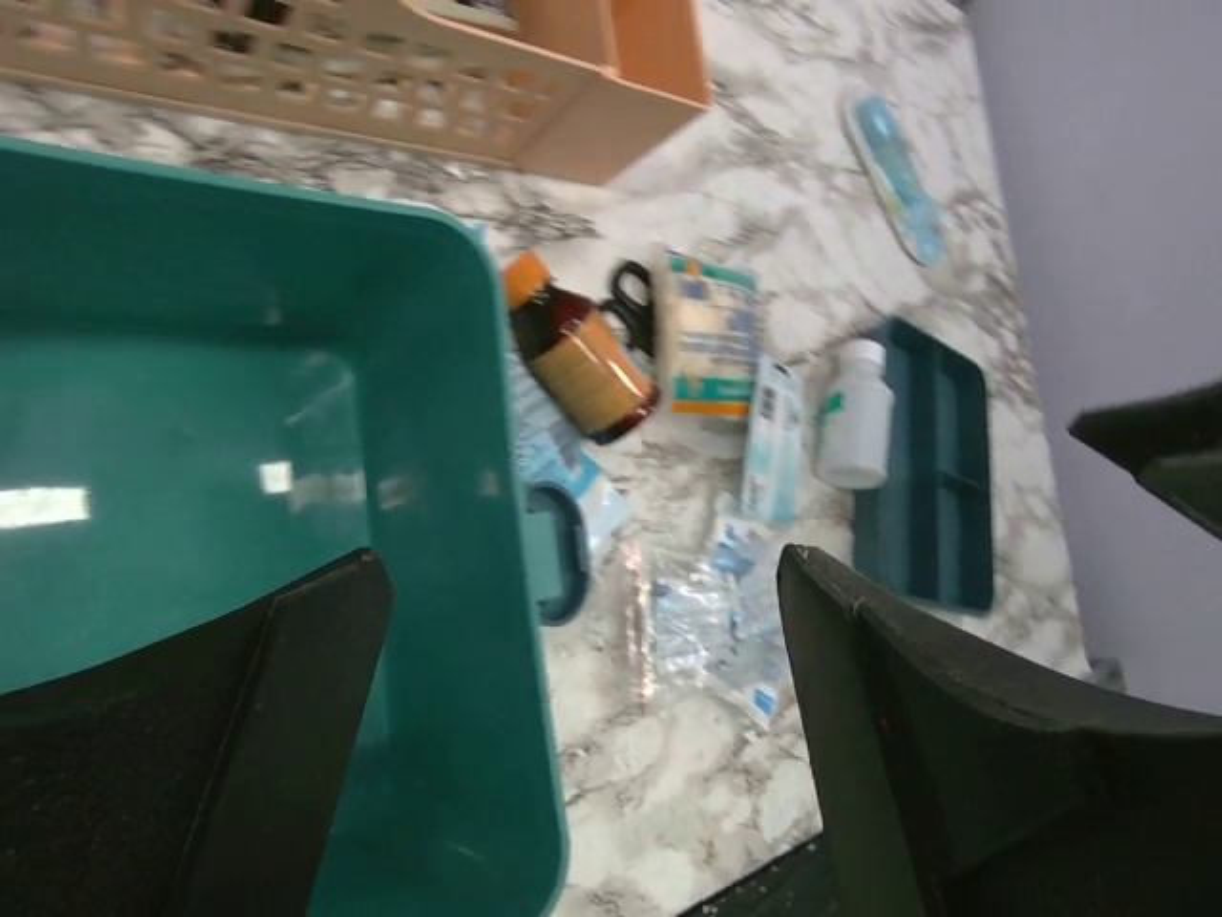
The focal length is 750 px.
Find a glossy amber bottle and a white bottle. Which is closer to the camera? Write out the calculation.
Glossy amber bottle: pixel (569, 348), depth ≈ 35.6 cm
White bottle: pixel (854, 415), depth ≈ 49.9 cm
Comparison: 35.6 < 49.9
Answer: glossy amber bottle
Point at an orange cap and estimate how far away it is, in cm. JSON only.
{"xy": [527, 276], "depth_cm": 35.2}
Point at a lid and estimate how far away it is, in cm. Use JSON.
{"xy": [860, 352], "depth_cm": 52.2}
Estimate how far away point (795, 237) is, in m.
0.55
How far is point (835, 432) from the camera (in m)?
0.50
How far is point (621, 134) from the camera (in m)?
0.38
